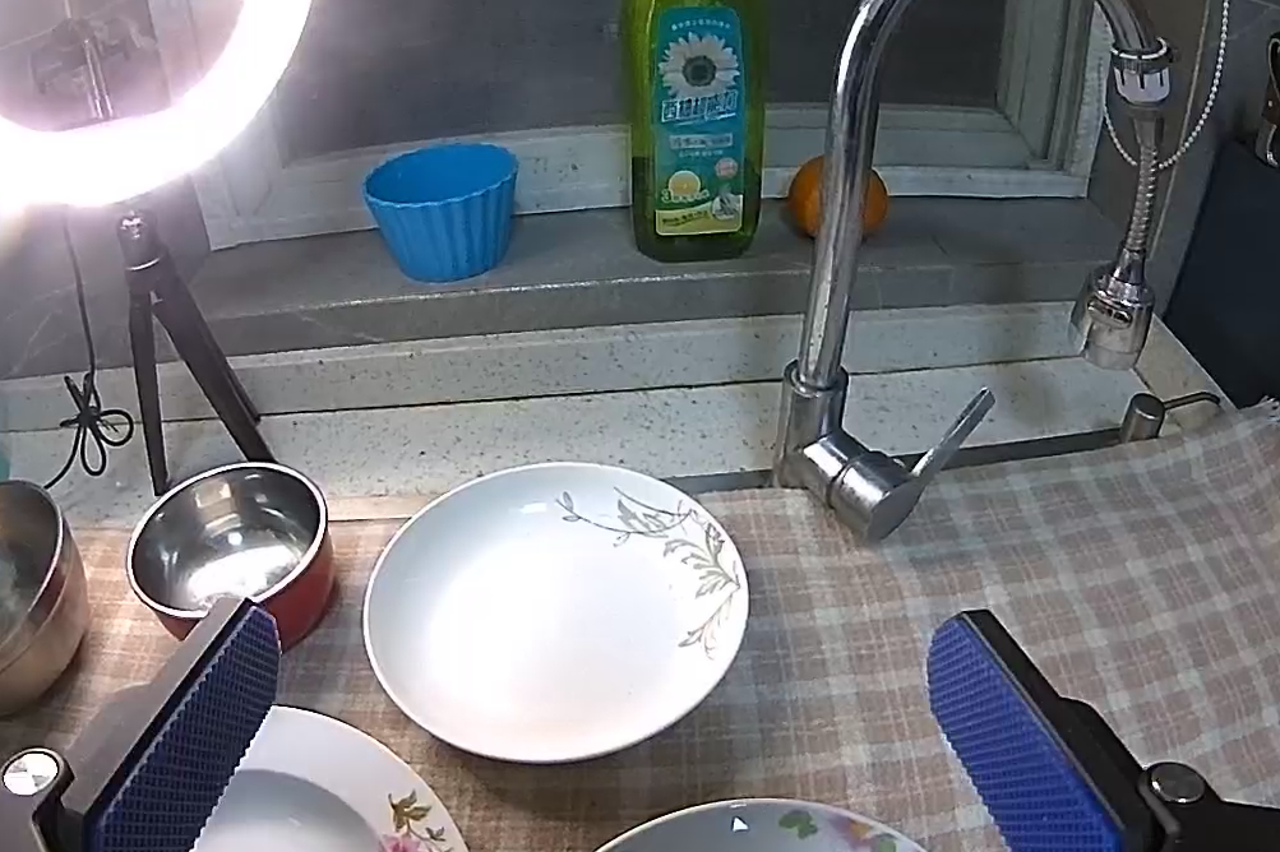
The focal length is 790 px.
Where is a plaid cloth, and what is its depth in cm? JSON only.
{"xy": [1178, 583], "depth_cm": 35.0}
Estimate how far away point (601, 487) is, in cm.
42.5
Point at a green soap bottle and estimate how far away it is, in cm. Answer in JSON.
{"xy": [696, 47], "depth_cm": 44.9}
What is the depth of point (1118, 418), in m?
0.506
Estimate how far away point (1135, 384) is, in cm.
53.5
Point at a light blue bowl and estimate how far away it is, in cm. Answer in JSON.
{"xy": [462, 203], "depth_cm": 49.9}
